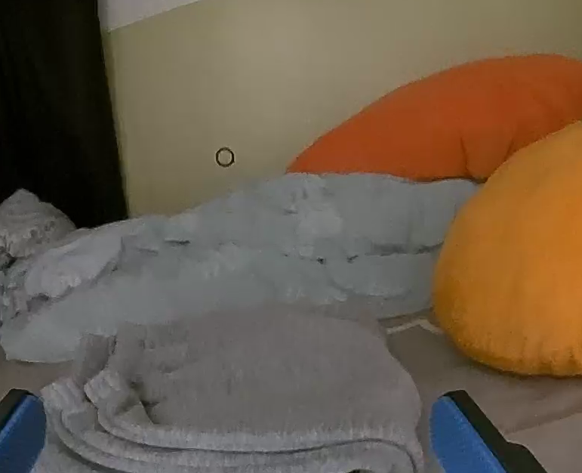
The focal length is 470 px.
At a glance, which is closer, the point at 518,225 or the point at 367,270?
the point at 518,225

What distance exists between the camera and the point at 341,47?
83.9 centimetres

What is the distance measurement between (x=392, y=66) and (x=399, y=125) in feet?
0.627

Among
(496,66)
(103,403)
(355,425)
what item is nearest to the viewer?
(355,425)

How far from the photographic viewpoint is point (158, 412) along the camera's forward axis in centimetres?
27.3

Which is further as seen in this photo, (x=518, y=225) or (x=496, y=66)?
(x=496, y=66)

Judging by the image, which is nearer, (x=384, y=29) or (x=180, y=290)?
(x=180, y=290)

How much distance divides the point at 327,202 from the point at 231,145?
333 millimetres

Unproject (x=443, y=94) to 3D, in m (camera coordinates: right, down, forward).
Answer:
(0.257, -0.235, 0.720)

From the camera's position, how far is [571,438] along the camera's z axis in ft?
0.836

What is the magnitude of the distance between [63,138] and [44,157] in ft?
0.221

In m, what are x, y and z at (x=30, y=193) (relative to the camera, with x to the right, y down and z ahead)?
(-0.582, -0.103, 0.924)

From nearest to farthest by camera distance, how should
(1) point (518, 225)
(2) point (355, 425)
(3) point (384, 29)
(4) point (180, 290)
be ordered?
(2) point (355, 425)
(1) point (518, 225)
(4) point (180, 290)
(3) point (384, 29)

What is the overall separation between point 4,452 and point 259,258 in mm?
531

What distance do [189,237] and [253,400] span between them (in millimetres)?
406

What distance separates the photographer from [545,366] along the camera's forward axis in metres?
0.305

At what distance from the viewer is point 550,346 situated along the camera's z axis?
11.58 inches

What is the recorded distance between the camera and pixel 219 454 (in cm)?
24.3

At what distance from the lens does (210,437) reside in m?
0.246

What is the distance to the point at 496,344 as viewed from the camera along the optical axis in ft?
1.055

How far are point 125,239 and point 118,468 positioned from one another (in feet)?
1.683

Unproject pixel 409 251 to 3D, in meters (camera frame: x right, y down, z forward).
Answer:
(0.156, 0.019, 0.596)

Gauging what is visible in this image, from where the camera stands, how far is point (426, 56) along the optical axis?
32.41 inches
